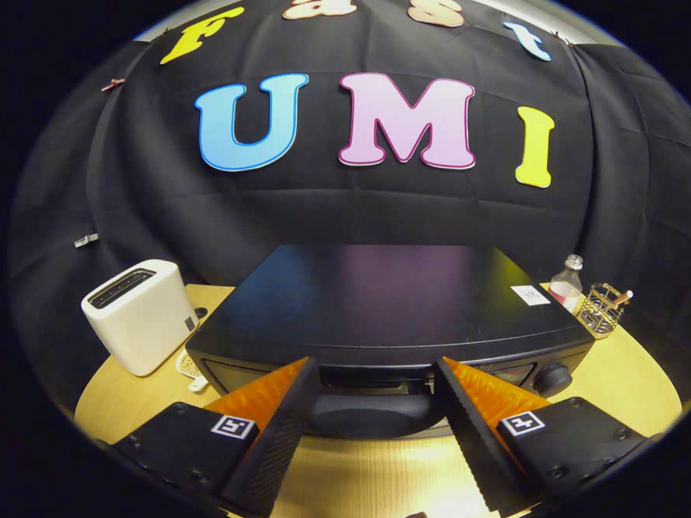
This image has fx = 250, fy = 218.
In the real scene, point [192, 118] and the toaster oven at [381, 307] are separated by 0.805 metres, point to point.
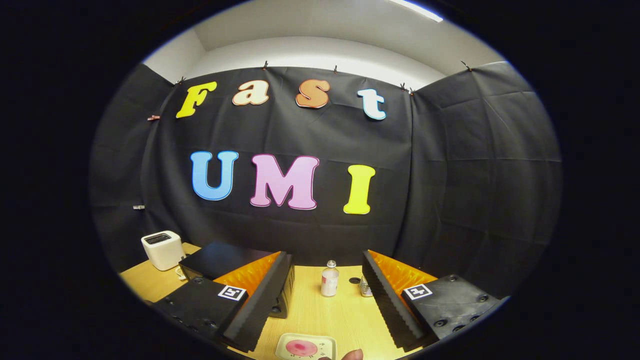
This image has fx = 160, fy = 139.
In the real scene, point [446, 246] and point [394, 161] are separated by 0.650 metres, point to point.
